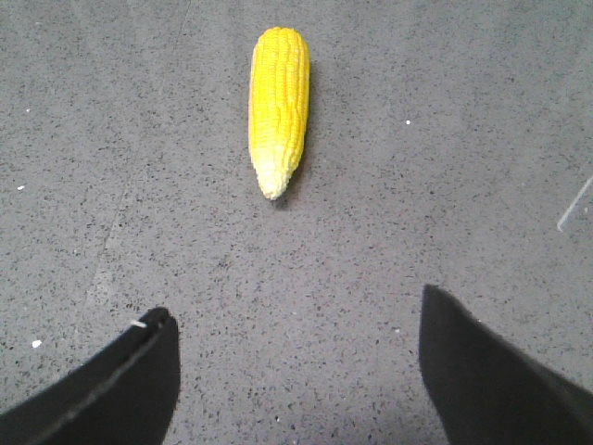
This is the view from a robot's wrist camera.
<question>what's the in-plane offset to the corn from the tool tip's line</question>
<answer>Translate 1.6 cm left and 3.7 cm up.</answer>
<question>The corn — depth?</question>
<answer>I'd estimate 36.1 cm.</answer>
